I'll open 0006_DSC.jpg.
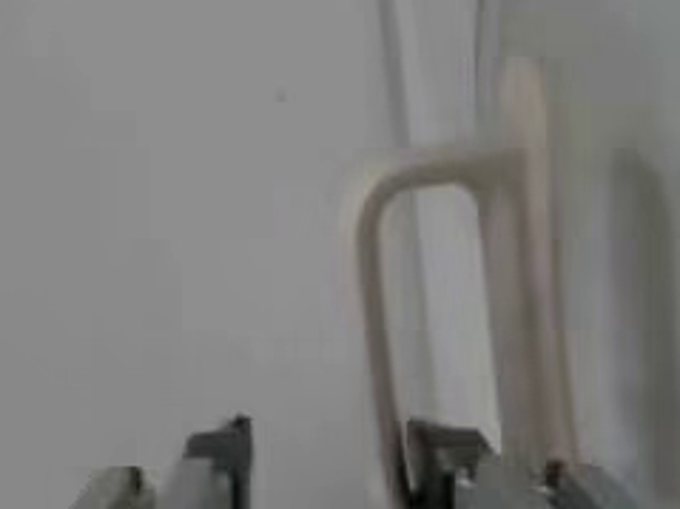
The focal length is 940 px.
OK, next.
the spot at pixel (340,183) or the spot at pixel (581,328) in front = The spot at pixel (581,328)
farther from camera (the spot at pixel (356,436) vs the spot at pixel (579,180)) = The spot at pixel (356,436)
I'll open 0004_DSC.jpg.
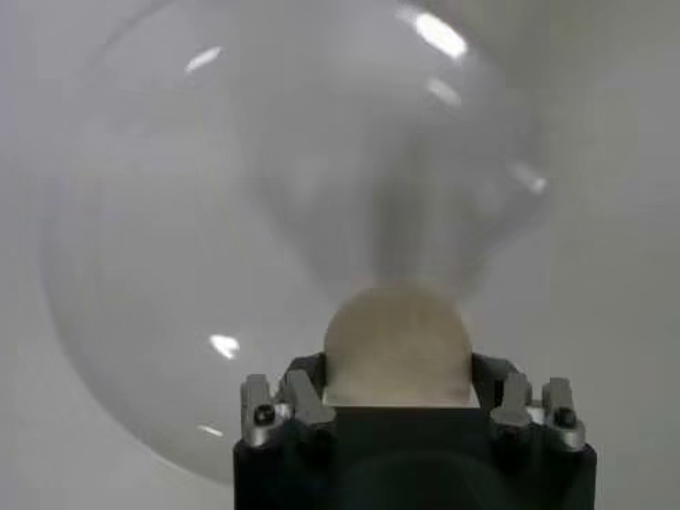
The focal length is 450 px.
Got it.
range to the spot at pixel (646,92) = 33 centimeters
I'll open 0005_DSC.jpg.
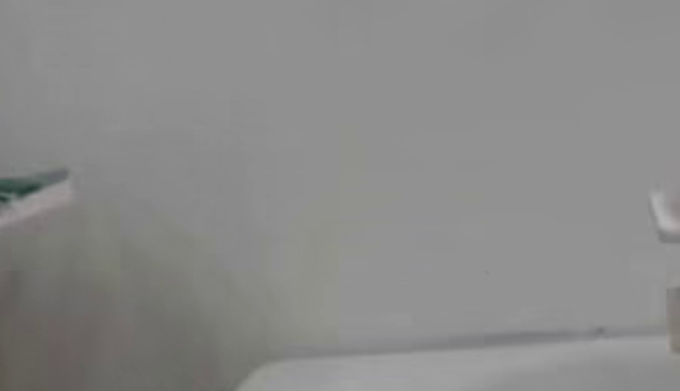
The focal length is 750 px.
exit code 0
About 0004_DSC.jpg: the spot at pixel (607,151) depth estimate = 33 centimeters
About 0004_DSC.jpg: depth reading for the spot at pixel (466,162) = 31 centimeters
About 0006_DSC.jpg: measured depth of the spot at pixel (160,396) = 58 centimeters
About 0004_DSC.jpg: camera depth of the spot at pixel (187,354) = 31 centimeters
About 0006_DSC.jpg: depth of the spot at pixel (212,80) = 54 centimeters
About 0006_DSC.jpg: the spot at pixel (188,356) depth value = 58 centimeters
